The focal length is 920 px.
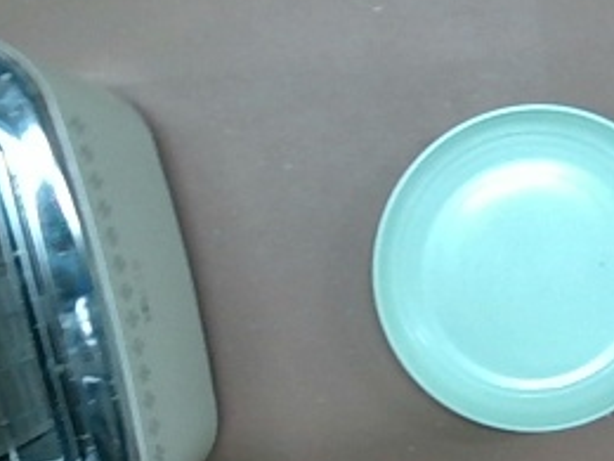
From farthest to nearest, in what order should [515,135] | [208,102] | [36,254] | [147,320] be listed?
[208,102], [515,135], [147,320], [36,254]

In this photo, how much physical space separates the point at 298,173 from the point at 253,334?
0.105m

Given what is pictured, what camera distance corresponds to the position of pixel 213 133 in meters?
0.592

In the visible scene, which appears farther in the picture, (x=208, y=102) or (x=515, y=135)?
(x=208, y=102)

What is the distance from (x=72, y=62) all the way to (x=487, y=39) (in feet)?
0.837

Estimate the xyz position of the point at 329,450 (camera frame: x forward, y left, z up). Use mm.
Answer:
(585, -15, -142)

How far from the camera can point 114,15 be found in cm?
59.8

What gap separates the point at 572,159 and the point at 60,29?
1.058 feet

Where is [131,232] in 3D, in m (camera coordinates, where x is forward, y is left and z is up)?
(0.477, 0.086, -0.003)

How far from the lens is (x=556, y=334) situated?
0.560 m

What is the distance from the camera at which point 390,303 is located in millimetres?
561

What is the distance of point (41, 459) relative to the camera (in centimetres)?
42.7

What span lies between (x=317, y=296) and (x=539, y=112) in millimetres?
178

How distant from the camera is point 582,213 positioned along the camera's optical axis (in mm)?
558

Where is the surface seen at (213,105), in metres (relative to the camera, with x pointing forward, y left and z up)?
(0.591, 0.055, 0.075)

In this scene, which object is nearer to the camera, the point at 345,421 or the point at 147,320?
the point at 147,320

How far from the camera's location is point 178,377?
1.661 ft

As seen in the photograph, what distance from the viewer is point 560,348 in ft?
1.835

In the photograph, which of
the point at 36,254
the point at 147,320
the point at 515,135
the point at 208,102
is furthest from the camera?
the point at 208,102

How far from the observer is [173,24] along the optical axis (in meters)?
0.594

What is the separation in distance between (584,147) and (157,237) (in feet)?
0.845

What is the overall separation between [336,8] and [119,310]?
0.252m

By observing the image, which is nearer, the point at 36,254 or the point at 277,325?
the point at 36,254
